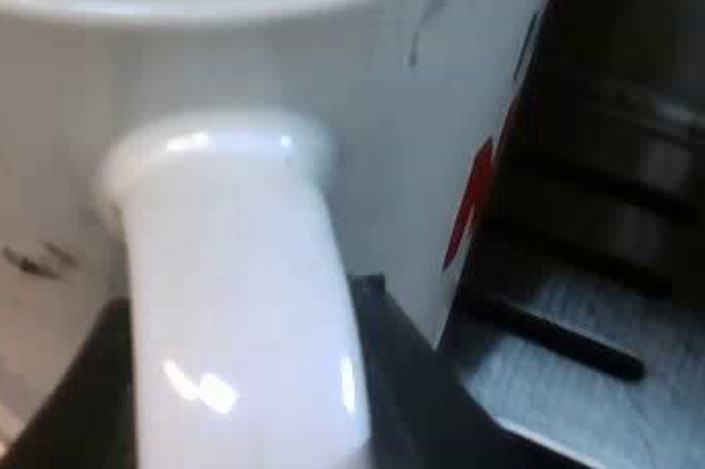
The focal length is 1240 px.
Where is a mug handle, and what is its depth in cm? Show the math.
Position in the image: (249, 374)
Endpoints: (133, 360), (355, 329)
Apparent span = √((355 − 133)² + (360 − 329)²) = 224 px
Actual span ≈ 1.6 cm
Distance from the camera = focal length × actual span ÷ apparent span = 1240 × 1.6 ÷ 224 = 8.9 cm
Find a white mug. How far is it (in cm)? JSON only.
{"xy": [263, 135], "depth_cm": 10.4}
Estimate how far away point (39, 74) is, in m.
0.10
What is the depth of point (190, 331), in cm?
9.0
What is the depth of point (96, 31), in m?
0.10
